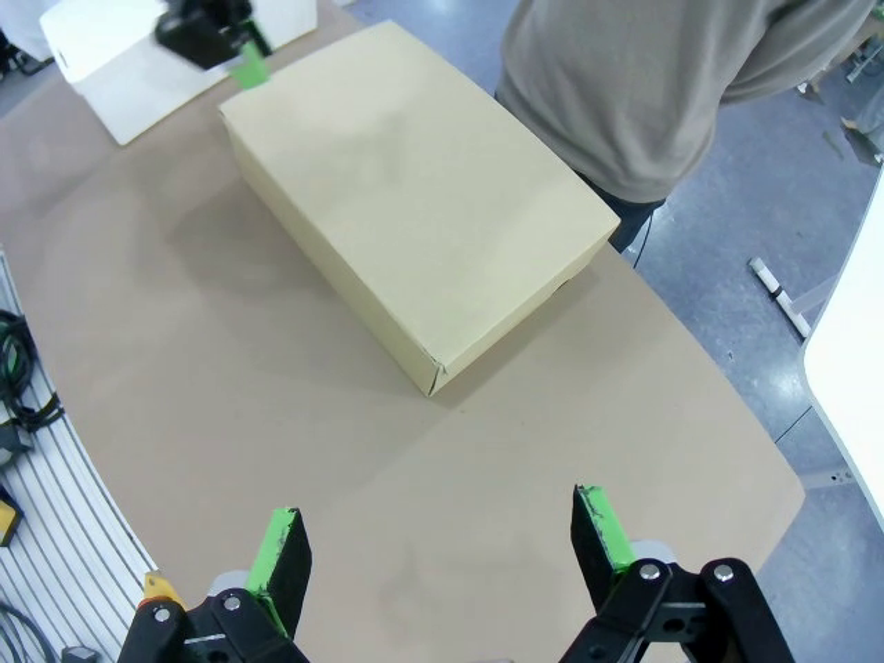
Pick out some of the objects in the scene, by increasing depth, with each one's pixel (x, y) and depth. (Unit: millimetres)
1. beige cardboard box: [438, 217]; 403 mm
2. white box: [107, 50]; 550 mm
3. coiled black cable: [18, 355]; 565 mm

